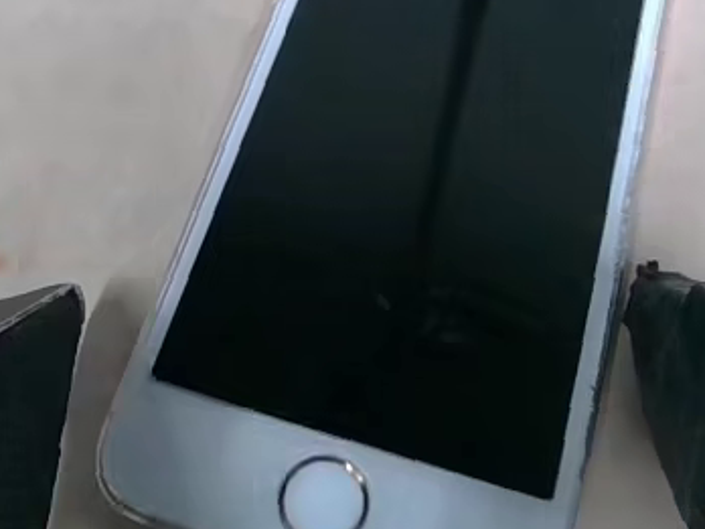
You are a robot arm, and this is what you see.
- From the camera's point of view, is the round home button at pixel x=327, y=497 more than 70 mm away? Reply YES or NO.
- YES
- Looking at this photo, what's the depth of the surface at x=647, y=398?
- about 94 mm
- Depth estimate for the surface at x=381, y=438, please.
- about 93 mm
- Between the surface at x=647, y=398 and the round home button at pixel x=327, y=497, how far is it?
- about 38 mm
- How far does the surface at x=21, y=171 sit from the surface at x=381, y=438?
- about 66 mm
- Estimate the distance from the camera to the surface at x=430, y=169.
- about 108 mm
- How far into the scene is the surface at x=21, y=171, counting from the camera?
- about 114 mm
